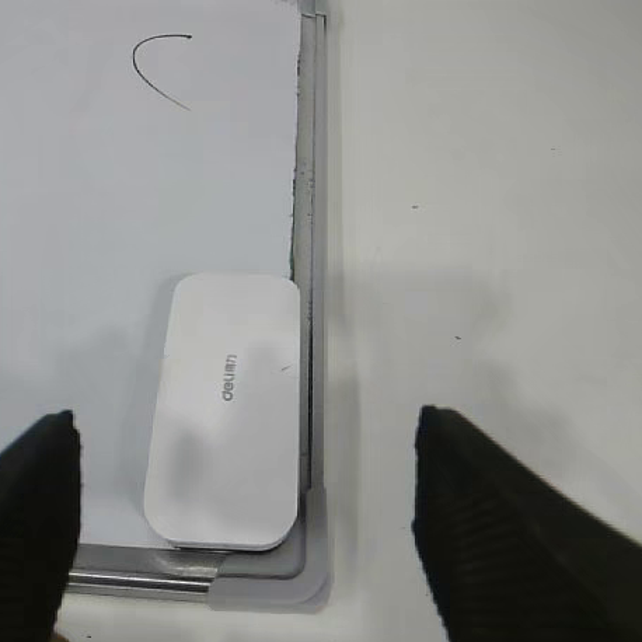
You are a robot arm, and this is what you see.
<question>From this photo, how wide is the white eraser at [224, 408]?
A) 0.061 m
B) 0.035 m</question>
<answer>A) 0.061 m</answer>
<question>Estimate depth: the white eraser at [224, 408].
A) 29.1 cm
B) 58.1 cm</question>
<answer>A) 29.1 cm</answer>
